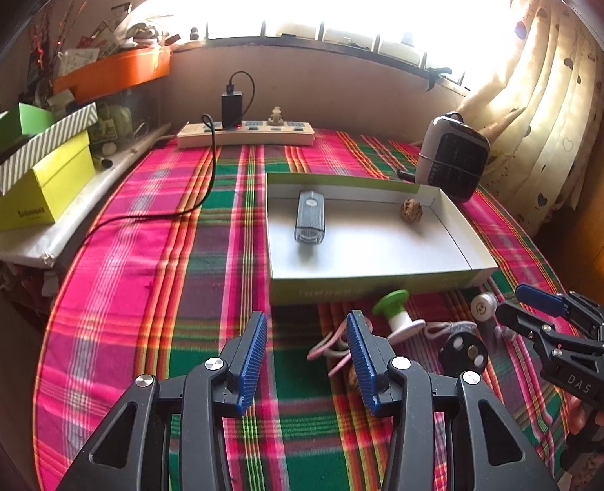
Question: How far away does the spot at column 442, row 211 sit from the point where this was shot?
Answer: Around 29.1 cm

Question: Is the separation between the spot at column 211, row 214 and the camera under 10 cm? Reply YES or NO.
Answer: NO

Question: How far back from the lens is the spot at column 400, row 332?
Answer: Around 14.6 cm

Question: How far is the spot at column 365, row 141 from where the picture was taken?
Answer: Around 50.0 cm

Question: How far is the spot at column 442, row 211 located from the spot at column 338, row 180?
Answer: Around 15.5 cm

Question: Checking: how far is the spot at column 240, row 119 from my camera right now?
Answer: Around 38.7 cm

